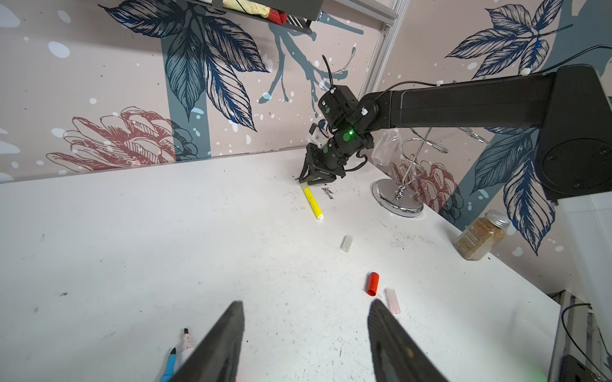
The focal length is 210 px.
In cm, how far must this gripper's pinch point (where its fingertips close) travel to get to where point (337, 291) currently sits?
30.3

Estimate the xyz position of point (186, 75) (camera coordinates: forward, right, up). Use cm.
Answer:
(48.7, -26.8, 23.7)

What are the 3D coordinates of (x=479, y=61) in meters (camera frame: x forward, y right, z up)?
(0.548, 0.446, 0.300)

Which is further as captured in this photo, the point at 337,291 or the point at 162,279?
the point at 337,291

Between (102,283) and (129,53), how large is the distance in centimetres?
39.0

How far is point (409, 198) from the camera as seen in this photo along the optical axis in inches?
24.86

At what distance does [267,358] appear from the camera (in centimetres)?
27.3

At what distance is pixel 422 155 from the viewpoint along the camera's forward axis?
2.326 feet

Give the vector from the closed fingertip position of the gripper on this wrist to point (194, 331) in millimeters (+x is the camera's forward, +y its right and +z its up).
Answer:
(181, -141, -125)

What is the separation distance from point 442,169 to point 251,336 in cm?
67.3

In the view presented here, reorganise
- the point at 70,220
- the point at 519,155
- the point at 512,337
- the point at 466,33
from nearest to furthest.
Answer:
the point at 70,220, the point at 512,337, the point at 519,155, the point at 466,33

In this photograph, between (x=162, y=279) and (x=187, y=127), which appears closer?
(x=162, y=279)

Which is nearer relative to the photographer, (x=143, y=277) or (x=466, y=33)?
(x=143, y=277)

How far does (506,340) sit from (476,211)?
13.33 inches

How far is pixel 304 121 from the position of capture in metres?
0.760

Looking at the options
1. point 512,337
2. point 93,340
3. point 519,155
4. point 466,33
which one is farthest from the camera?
point 466,33

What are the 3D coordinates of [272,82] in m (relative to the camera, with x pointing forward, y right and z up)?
(0.618, -0.092, 0.280)

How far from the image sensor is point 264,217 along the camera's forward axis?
1.505 feet

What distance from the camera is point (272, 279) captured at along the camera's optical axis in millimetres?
357

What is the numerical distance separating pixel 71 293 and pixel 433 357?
507 mm

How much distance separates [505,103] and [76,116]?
2.302ft

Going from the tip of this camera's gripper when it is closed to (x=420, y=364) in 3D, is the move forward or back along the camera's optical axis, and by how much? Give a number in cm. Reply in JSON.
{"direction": "back", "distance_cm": 3.4}

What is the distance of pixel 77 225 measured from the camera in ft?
1.139

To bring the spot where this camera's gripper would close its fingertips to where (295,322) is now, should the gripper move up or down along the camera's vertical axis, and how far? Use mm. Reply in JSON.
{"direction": "down", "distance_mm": 135}

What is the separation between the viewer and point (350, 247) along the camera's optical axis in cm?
45.2

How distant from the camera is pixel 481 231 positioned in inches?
18.87

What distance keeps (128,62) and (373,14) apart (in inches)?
25.16
